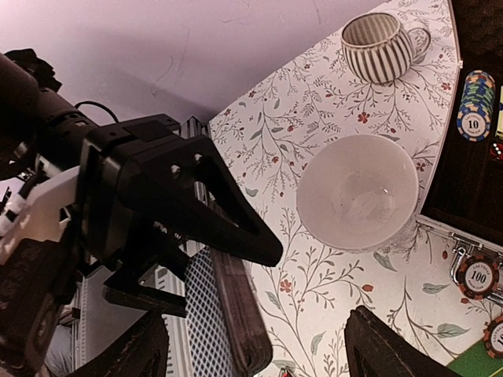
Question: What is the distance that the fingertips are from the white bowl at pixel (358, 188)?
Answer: 21.6 centimetres

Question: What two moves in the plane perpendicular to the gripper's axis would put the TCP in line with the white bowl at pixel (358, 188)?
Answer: right 11.2 centimetres, down 3.0 centimetres

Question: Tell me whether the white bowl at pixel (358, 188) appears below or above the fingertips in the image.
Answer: above

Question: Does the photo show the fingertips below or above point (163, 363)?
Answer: above

